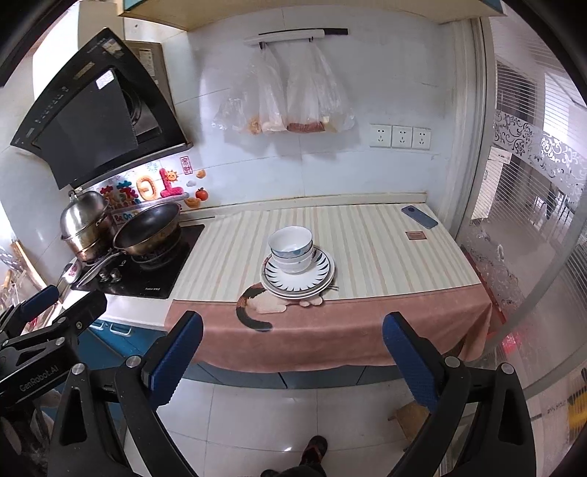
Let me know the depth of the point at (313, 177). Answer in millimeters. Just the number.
854
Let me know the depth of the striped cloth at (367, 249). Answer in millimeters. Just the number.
700
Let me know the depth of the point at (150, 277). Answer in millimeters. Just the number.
699
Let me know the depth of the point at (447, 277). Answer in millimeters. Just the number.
562
